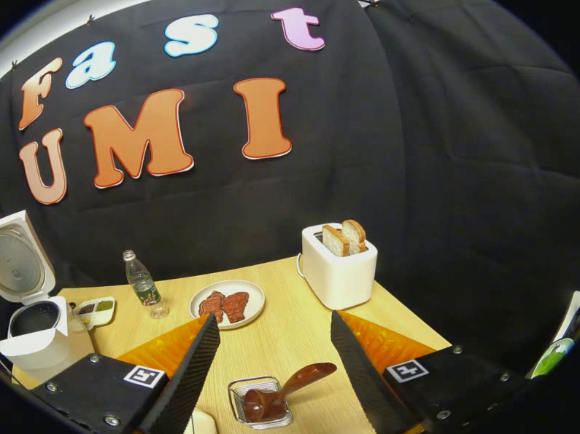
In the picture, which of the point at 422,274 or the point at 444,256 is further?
the point at 422,274

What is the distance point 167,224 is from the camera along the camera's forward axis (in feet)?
2.187

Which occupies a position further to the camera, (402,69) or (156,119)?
(402,69)

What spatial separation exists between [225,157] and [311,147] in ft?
0.902

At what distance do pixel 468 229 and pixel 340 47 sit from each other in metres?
0.866

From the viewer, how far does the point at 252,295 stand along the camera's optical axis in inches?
21.85

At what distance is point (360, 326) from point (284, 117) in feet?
2.274

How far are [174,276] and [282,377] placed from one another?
1.918ft

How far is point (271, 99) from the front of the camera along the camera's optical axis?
0.634 meters

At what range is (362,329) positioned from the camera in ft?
0.378

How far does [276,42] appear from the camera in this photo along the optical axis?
1.881 feet

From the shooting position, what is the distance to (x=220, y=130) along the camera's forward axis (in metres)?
0.624

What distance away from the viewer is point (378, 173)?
32.00 inches

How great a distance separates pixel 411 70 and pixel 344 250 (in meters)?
0.833

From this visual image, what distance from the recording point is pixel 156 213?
2.121ft

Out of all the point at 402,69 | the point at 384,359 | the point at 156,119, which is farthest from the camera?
the point at 402,69

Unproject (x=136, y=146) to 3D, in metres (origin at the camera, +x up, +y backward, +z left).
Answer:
(0.241, -0.559, 0.458)

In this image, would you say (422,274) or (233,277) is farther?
(422,274)

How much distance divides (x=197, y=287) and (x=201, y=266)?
0.416 ft

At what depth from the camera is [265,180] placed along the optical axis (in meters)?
0.709

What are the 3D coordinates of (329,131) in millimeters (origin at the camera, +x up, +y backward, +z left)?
(321, -720, -135)

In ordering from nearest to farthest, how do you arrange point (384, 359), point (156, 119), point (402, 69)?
1. point (384, 359)
2. point (156, 119)
3. point (402, 69)

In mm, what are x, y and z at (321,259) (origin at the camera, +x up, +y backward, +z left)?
(-98, -462, -64)
